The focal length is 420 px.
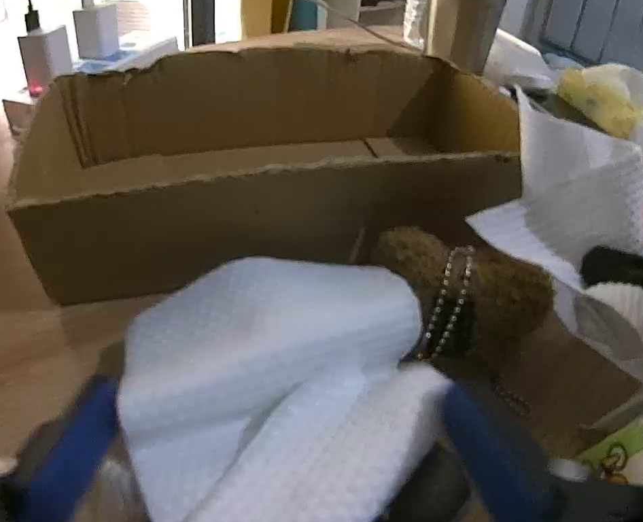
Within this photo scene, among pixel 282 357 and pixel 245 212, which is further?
pixel 245 212

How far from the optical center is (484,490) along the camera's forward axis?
78 mm

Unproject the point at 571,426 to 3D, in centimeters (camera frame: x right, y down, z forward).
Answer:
(11.8, 7.5, 15.8)

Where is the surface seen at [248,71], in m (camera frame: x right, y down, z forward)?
(-0.042, -0.115, 0.231)

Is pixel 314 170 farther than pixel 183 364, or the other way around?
pixel 314 170

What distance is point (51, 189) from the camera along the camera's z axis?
0.171m

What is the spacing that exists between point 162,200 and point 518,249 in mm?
138

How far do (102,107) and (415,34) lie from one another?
0.420m

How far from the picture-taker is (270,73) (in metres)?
0.236

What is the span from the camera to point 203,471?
10.1 centimetres

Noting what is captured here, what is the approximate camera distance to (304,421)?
0.350 feet

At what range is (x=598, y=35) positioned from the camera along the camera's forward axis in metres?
1.537

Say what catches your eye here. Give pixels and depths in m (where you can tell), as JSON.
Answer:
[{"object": "brown plush toy", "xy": [506, 285], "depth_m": 0.146}, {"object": "empty cardboard box", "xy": [268, 155]}]

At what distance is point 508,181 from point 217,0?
1226 mm

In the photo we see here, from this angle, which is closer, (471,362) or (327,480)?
(327,480)

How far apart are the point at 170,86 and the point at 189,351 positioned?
17.2 centimetres

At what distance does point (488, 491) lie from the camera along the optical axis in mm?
76

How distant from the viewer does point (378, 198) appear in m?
0.168
